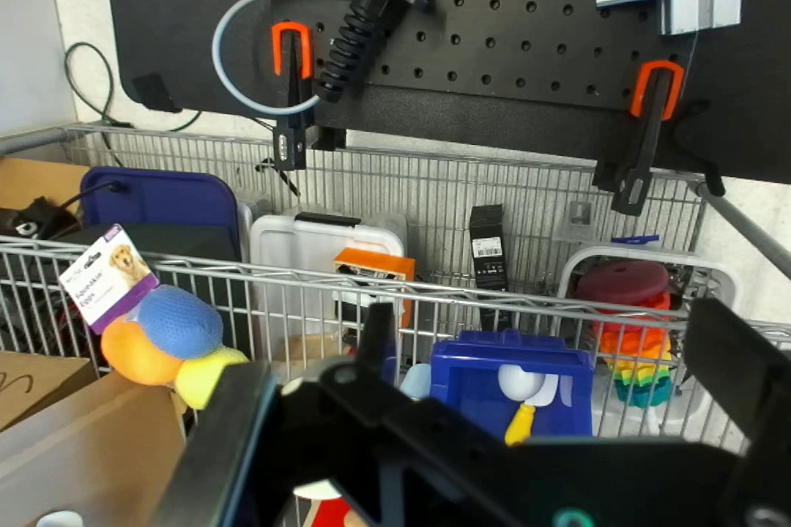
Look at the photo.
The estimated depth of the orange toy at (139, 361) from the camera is 0.537 m.
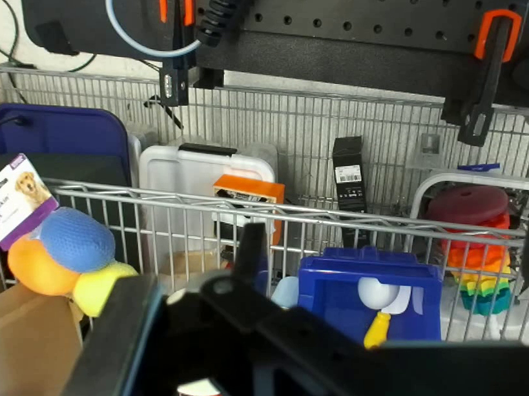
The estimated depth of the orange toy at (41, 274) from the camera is 0.538 m.
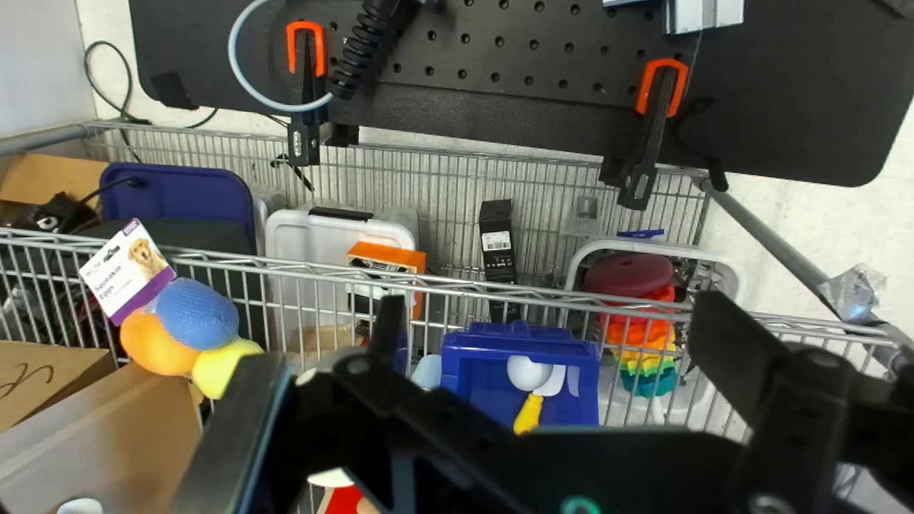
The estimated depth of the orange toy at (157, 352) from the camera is 0.538 m.
